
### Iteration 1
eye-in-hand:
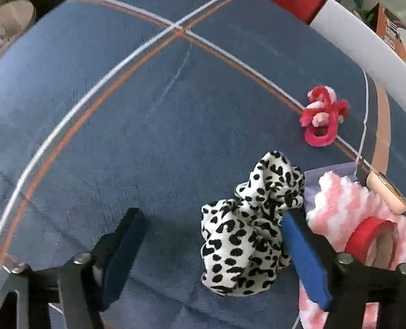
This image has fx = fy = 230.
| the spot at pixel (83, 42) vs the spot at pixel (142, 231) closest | the spot at pixel (142, 231) |
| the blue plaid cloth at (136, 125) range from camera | 0.141 m |
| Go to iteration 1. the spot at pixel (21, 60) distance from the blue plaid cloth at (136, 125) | 0.127 m |

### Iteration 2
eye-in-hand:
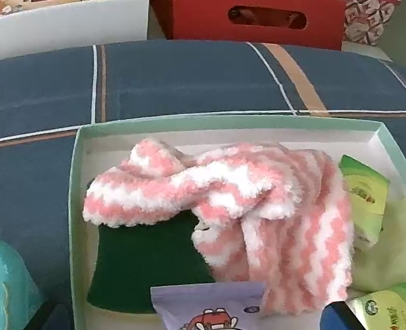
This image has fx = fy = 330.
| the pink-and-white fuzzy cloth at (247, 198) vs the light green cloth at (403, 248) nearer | the pink-and-white fuzzy cloth |
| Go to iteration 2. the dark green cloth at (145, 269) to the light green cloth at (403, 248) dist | 0.212 m |
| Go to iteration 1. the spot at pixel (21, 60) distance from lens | 0.137 m |
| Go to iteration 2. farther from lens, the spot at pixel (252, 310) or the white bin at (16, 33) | the white bin at (16, 33) |
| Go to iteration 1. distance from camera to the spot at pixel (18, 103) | 0.126 m |
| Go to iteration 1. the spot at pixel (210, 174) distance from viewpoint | 0.144 m |
